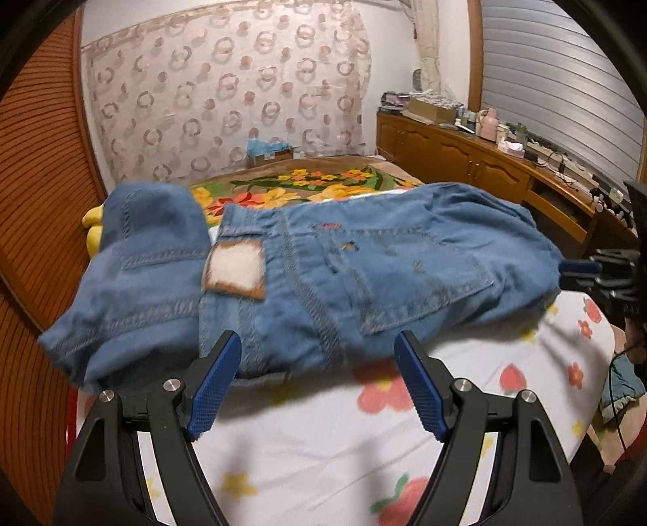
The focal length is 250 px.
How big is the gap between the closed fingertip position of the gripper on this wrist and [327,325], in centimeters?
4.2

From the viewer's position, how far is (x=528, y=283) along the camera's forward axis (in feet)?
0.612

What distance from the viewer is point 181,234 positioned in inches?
8.81

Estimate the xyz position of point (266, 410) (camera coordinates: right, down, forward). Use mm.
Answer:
(-37, 100, 160)

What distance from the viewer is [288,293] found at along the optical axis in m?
0.199

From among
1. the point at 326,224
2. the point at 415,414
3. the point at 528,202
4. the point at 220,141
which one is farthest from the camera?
the point at 220,141

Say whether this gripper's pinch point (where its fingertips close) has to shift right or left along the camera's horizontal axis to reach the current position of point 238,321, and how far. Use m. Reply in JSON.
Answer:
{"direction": "left", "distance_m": 0.057}

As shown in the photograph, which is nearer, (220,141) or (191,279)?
(191,279)

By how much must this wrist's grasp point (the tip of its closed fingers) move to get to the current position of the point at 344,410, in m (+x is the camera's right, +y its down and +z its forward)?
(0.019, 0.064, 0.028)

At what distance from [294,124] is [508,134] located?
1.590m

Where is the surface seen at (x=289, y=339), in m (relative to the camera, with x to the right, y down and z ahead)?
(-0.020, 0.046, 0.167)

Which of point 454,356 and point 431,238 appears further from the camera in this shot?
point 431,238

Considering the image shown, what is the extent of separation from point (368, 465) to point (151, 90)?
2129 millimetres

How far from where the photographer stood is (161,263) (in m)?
0.194

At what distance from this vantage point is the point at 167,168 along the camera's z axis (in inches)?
61.87

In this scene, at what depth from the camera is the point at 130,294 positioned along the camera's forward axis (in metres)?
0.155

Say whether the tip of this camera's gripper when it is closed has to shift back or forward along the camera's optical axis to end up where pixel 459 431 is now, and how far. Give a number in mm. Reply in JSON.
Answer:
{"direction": "back", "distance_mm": 81}

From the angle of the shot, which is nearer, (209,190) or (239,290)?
(239,290)

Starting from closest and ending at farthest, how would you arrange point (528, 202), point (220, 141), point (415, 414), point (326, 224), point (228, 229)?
point (415, 414) < point (228, 229) < point (326, 224) < point (528, 202) < point (220, 141)

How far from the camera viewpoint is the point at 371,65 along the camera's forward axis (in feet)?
5.096

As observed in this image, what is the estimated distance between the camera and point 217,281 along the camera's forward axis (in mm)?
186

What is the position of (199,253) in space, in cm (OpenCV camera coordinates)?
(-11.1, -1.8, 21.7)

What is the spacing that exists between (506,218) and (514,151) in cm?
124.3

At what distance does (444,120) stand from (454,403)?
6.345 feet

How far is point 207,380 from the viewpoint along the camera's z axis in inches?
2.88

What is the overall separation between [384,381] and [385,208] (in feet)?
0.754

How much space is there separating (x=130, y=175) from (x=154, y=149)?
0.996 feet
